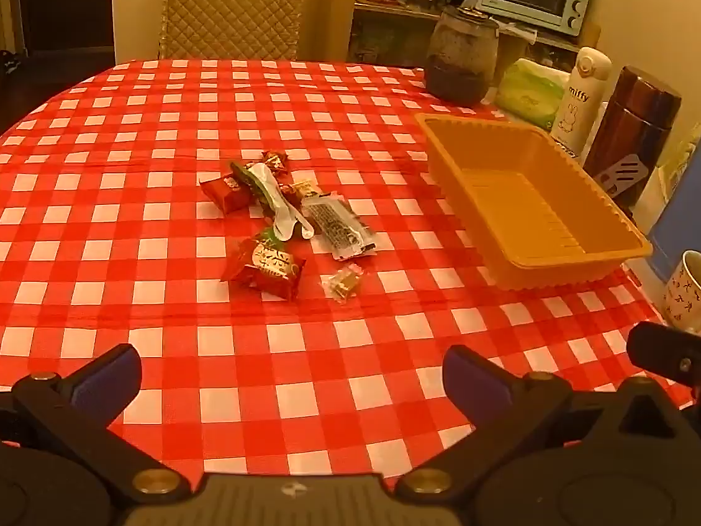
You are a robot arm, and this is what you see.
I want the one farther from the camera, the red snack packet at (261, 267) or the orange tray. orange tray
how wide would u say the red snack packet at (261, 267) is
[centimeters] 3.7
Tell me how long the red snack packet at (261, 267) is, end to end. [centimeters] 6.5
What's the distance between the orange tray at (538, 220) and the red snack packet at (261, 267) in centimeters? 36.4
